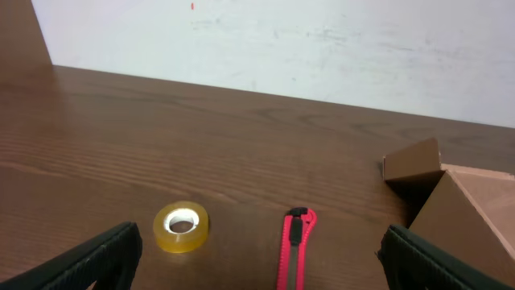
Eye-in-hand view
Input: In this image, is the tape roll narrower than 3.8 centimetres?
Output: no
